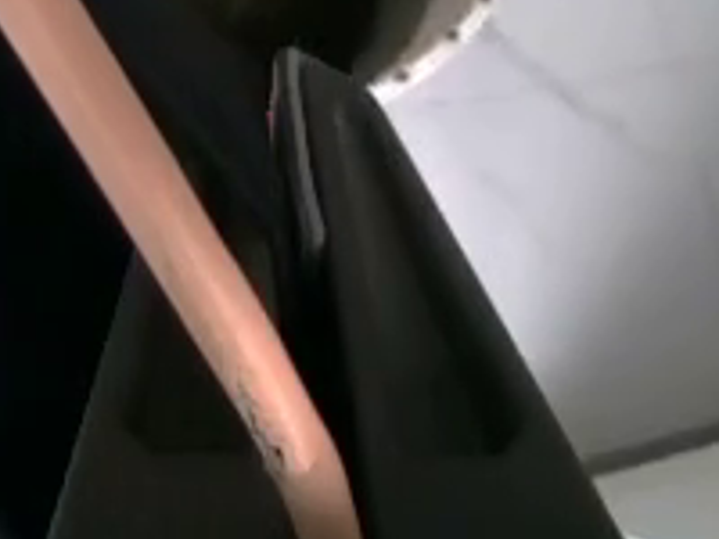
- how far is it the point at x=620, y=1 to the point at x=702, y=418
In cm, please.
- My estimate is 47 centimeters.
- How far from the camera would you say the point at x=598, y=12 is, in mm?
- Maybe 1359 millimeters.
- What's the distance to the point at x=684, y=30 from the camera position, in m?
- 1.41 meters or so.
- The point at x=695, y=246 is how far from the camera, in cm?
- Roughly 139 centimeters.
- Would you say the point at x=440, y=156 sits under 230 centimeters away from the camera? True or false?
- true
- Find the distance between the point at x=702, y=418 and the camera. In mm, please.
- Somewhere near 1376 millimeters.
